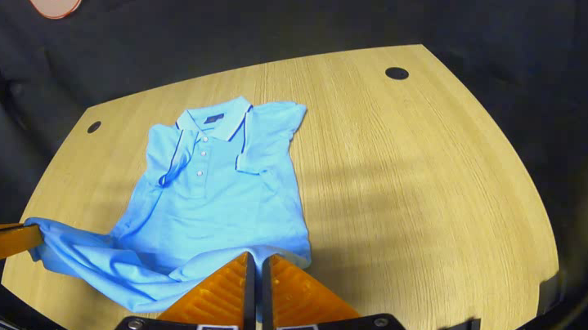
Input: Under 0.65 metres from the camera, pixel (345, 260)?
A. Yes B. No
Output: A
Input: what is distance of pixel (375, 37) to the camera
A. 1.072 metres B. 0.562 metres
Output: B
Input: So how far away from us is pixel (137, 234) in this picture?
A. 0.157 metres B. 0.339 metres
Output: B
